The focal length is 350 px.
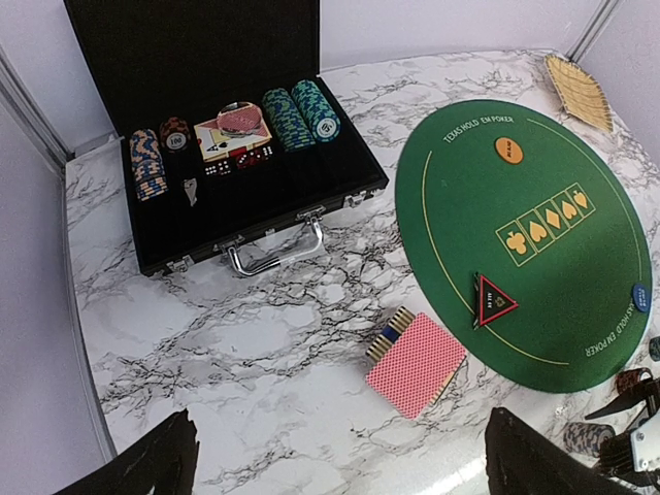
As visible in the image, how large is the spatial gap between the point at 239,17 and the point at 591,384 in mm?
638

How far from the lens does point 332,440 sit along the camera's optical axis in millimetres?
314

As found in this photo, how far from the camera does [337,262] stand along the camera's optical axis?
0.388 m

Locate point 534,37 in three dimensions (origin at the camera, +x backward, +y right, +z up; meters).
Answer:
(-0.616, 0.466, 0.509)

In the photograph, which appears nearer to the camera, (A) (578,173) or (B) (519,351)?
(B) (519,351)

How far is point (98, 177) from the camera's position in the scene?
40.1 cm

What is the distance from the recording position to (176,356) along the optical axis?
331mm

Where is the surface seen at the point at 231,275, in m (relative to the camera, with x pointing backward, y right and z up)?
(-0.371, -0.115, -0.023)

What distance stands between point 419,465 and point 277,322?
0.214 meters

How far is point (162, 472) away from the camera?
0.072 m

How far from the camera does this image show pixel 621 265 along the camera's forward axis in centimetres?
42.8

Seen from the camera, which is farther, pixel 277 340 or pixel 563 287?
pixel 563 287

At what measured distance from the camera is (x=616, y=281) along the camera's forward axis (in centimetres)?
41.6

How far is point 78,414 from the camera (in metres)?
0.307

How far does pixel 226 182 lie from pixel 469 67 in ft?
1.659

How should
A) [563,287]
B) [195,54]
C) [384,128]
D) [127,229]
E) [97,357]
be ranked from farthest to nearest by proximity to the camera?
[384,128] → [563,287] → [127,229] → [195,54] → [97,357]

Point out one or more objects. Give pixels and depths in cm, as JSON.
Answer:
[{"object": "black case", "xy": [206, 103], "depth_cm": 41.4}, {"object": "orange button", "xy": [508, 151], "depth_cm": 48.4}, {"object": "red-backed cards", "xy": [416, 363], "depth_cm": 31.6}, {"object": "red-black triangle marker", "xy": [493, 299], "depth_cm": 37.5}]

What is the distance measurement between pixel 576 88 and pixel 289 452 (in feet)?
2.861
